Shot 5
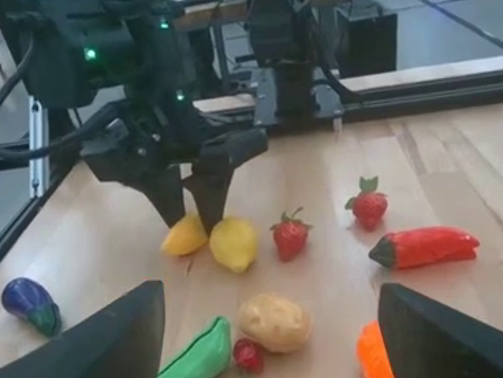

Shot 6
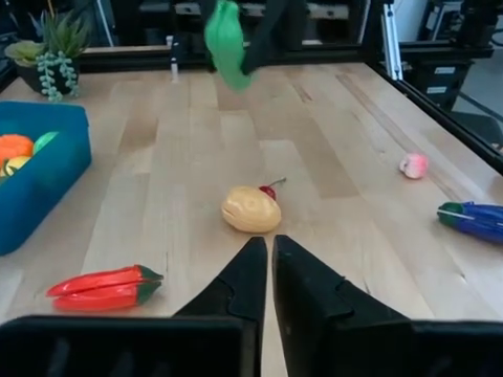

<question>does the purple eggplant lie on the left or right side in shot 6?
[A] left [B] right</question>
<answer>[B]</answer>
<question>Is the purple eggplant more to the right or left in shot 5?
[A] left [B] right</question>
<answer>[A]</answer>
